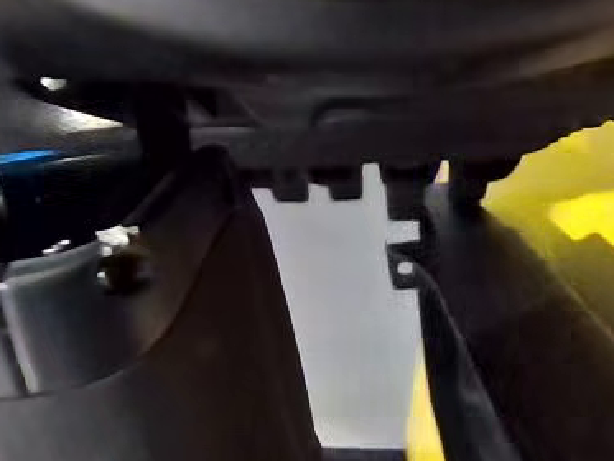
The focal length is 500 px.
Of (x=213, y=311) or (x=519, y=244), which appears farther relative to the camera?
(x=519, y=244)

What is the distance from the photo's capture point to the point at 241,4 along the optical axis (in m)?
0.052

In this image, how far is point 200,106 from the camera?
0.073m

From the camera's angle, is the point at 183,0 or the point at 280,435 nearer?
the point at 183,0

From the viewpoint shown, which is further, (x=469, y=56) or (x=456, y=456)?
(x=456, y=456)

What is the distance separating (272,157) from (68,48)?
0.035 m

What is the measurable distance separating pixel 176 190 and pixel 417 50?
0.034 metres

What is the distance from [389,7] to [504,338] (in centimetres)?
5.5

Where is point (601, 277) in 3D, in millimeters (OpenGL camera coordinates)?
(72, -11, -120)

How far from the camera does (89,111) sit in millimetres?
69

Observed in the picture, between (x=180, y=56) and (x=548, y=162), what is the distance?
125 millimetres

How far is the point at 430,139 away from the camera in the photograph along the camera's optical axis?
0.076m

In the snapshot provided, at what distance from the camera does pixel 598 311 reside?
0.379 ft

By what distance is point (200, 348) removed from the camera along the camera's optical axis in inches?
2.55

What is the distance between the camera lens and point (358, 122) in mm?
71

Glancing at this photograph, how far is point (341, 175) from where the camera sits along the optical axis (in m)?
0.098

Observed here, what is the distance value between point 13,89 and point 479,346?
0.257 ft

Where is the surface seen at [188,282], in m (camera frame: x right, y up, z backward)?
(-0.015, -0.007, -0.063)

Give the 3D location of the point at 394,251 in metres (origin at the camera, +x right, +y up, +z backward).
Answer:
(0.022, -0.005, -0.124)

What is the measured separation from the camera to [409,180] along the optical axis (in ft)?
0.334

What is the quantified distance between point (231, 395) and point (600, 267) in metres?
0.099
